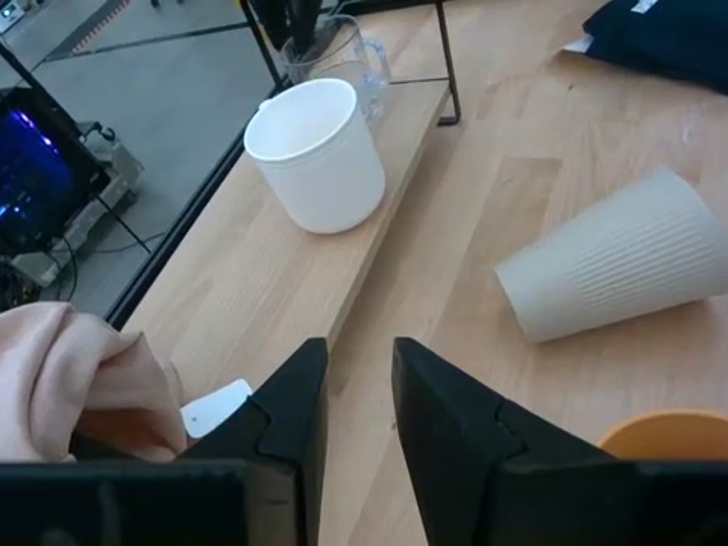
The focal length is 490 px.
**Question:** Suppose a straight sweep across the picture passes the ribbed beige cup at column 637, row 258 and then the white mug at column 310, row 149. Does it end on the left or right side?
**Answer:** left

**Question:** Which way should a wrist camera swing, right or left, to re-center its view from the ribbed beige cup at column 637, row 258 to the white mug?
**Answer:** left

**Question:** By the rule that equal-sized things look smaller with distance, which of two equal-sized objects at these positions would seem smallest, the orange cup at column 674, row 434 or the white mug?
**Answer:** the white mug

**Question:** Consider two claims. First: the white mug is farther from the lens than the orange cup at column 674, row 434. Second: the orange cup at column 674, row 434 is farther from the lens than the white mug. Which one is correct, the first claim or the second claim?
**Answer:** the first claim

